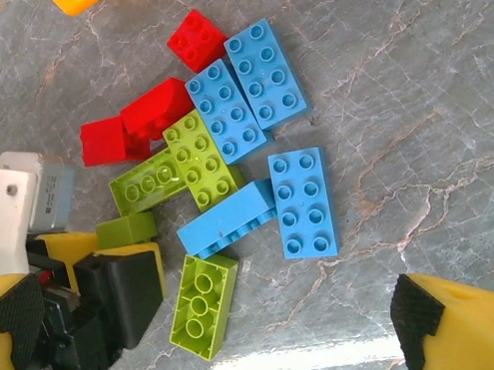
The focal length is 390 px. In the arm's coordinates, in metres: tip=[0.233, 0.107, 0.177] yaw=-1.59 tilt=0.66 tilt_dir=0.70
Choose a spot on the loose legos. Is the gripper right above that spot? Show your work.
Loose legos: at (231, 108)
Spot straight below the gripper: (333, 212)
Error right in the picture ≈ -0.064 m
Error up in the picture ≈ 0.064 m
Picture right, in the arm's axes = (cos(yaw), sin(yaw)) = (cos(-1.59), sin(-1.59)) = (-0.019, -1.000)
Picture up, in the arm's axes = (-sin(yaw), cos(yaw)) = (1.000, -0.019)
Move = error right × picture right + error up × picture up = -0.064 × (-0.019, -1.000) + 0.064 × (1.000, -0.019) = (0.065, 0.063) m
Target = tip + move = (0.233, 0.107) + (0.065, 0.063) = (0.298, 0.170) m
Distance to move = √(0.065² + 0.063²) = 0.091 m
Lined up (within 0.02 m)? 0.091 ≥ 0.02, so no
